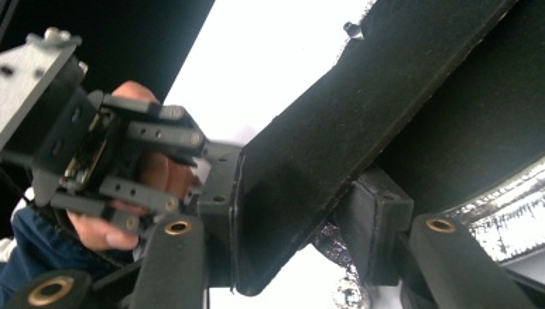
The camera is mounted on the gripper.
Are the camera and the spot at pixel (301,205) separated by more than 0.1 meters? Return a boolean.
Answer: False
